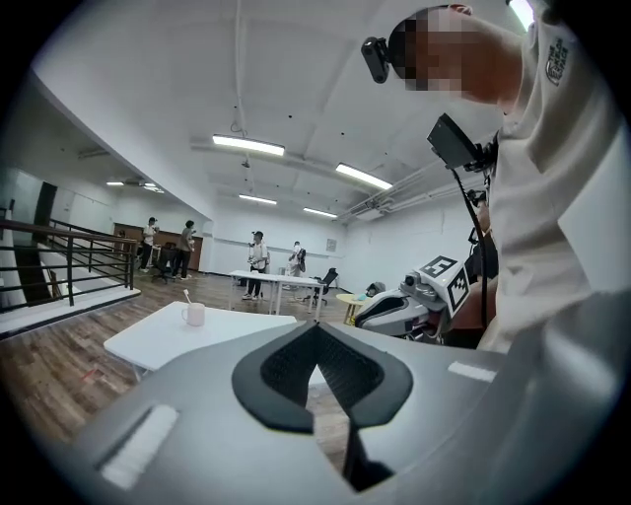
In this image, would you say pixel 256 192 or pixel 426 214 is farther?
pixel 256 192

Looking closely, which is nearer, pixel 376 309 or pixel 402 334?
pixel 402 334

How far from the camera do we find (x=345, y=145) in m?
2.771

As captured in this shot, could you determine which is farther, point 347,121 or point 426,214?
point 426,214

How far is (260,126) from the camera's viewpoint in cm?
241.8

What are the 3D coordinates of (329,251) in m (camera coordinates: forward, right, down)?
(6.395, 0.638, 0.018)

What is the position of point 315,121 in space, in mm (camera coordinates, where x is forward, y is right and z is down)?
(2267, 18, -2411)

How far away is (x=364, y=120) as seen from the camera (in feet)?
6.885

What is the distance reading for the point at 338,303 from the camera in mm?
4262

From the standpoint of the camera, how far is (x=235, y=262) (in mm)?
5461

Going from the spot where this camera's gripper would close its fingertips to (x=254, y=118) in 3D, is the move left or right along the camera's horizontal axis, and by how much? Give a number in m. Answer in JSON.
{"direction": "left", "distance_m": 1.179}

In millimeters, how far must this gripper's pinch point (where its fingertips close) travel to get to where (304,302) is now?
4071

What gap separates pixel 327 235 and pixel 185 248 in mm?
5215

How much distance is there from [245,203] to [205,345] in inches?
238.53

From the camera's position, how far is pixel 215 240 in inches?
206.58

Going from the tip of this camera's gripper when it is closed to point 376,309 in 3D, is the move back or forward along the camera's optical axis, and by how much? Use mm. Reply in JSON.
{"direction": "forward", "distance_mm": 114}

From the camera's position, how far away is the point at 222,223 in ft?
17.395

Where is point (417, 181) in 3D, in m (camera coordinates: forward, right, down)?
(2.904, 2.404, -1.613)

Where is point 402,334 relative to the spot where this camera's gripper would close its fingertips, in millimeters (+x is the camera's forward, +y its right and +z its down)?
(70, 119, 69)

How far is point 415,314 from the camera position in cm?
17.0

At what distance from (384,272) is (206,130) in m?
5.932

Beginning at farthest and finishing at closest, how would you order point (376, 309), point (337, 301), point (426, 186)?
point (337, 301) → point (426, 186) → point (376, 309)

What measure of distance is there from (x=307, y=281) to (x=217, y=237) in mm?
4564

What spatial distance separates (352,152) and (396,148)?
0.967 m

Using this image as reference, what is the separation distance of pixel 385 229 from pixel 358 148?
262.9 centimetres

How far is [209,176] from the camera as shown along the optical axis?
4.020 meters

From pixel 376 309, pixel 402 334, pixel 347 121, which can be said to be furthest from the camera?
pixel 347 121
